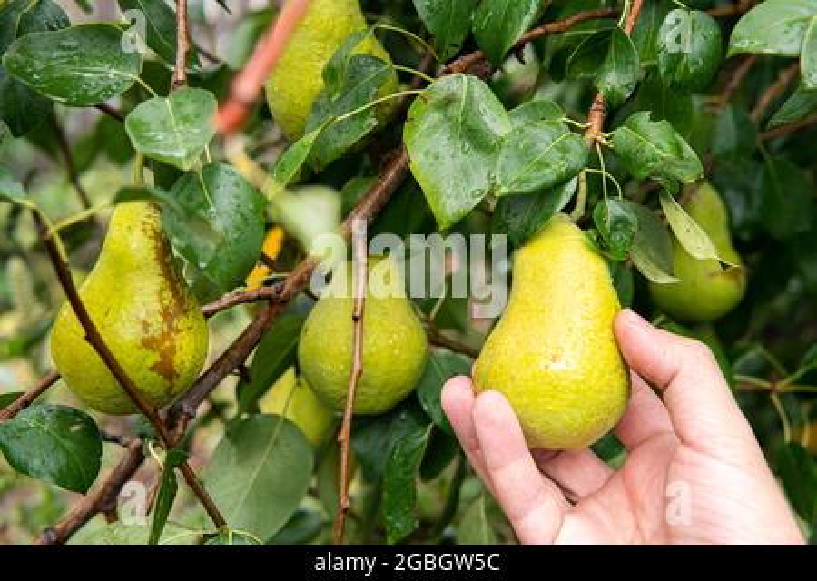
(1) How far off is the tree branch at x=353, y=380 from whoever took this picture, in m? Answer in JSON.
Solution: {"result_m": 0.752}
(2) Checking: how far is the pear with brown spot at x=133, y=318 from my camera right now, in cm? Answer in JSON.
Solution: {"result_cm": 74.2}
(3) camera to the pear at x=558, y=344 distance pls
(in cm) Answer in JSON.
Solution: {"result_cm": 71.8}
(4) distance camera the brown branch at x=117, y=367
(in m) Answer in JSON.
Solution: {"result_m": 0.700}
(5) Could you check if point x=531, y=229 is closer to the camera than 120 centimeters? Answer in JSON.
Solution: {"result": true}
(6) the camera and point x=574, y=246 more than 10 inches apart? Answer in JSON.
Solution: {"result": true}
